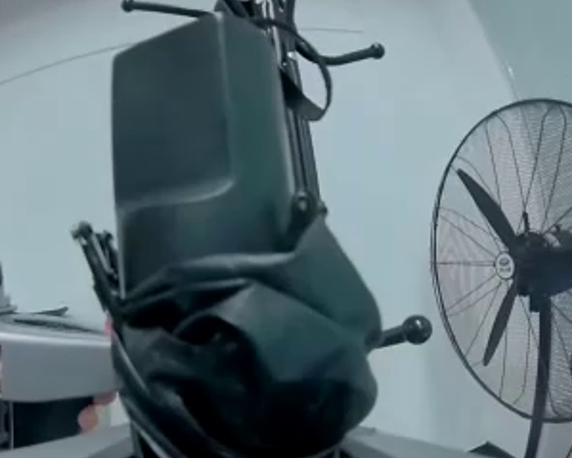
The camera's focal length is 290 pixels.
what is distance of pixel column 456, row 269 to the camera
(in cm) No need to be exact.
~94 cm
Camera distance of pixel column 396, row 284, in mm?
~1162 mm
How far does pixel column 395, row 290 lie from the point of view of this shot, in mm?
~1156 mm
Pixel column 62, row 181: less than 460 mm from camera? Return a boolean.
false
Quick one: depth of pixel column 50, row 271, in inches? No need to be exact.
~36 in
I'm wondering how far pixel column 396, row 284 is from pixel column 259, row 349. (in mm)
~1215 mm
